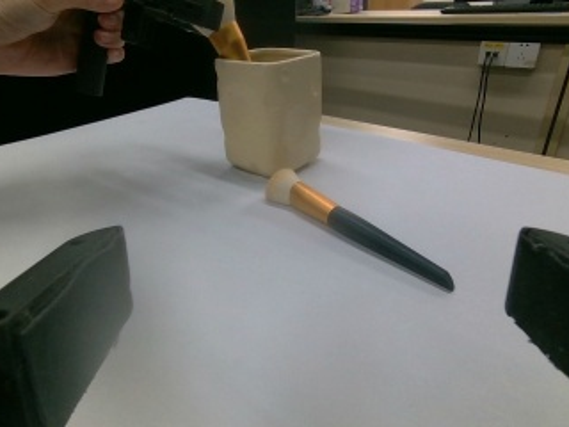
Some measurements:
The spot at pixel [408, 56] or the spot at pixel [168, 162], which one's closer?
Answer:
The spot at pixel [168, 162].
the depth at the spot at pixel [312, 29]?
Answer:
134 centimetres.
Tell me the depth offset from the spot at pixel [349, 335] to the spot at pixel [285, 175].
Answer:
12 centimetres.
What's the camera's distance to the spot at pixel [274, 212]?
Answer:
32 centimetres.
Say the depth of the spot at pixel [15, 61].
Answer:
32 centimetres.
